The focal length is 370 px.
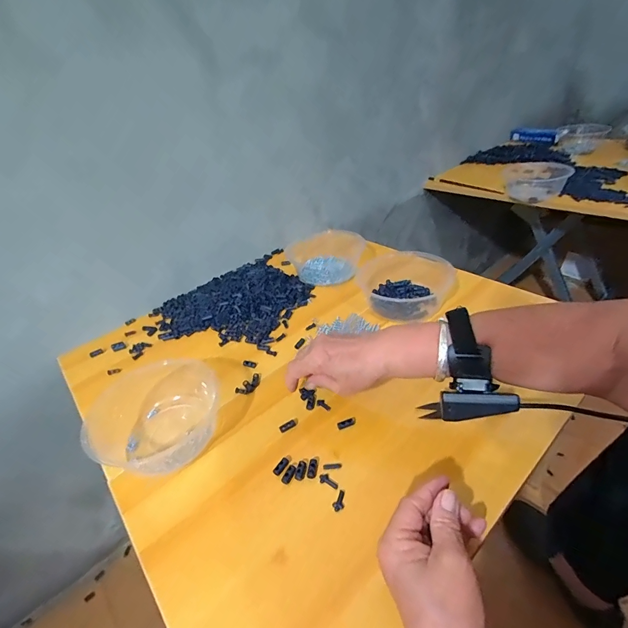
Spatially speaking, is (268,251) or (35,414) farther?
(268,251)

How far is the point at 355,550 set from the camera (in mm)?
306

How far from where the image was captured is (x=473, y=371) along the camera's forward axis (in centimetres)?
33.2

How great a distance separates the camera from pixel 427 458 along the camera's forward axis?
0.36 m

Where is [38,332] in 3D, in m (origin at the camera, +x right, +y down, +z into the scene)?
(-0.436, 0.029, 0.580)

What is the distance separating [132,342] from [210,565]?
0.38 meters

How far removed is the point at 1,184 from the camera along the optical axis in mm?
515

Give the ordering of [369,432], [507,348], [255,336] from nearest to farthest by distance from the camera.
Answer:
1. [507,348]
2. [369,432]
3. [255,336]

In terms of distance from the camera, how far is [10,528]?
0.62 metres

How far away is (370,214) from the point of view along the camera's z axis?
830mm

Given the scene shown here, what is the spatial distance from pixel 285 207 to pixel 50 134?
0.37m

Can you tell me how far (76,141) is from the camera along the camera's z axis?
53.0 centimetres

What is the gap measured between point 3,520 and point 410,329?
73.2cm

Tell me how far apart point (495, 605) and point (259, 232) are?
31.13 inches

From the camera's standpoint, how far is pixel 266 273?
0.68m

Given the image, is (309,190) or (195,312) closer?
(195,312)

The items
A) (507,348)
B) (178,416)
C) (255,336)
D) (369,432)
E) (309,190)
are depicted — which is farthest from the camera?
(309,190)

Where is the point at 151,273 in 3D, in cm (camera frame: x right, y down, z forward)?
(-28.6, -7.1, 64.5)

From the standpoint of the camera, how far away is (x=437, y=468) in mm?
351

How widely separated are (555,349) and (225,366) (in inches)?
14.94

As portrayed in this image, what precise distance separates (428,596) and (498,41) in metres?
1.27

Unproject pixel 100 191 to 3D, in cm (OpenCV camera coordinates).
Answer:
(-33.3, -19.1, 57.1)

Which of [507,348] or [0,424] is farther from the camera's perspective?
[0,424]
